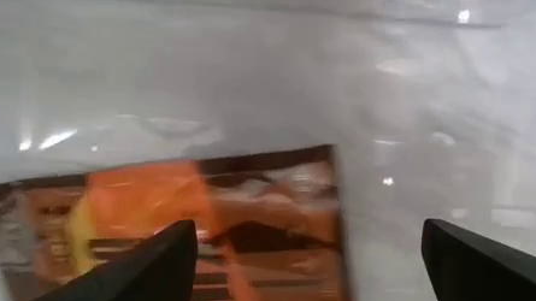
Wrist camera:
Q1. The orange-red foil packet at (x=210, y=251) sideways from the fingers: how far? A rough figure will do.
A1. left 3 centimeters

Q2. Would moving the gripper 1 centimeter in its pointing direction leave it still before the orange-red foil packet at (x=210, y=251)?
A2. yep

